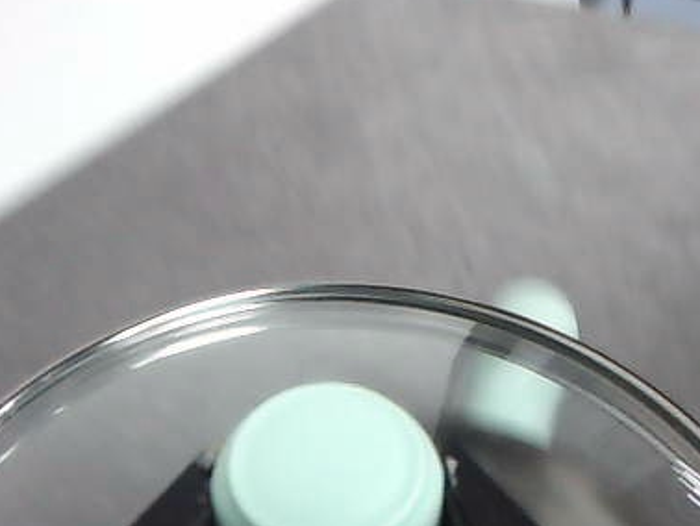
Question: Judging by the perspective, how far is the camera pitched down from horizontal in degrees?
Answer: 41

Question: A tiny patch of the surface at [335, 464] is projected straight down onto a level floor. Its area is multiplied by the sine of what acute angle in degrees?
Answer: 88

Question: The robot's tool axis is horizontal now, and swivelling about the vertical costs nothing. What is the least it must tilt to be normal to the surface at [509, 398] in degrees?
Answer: 54

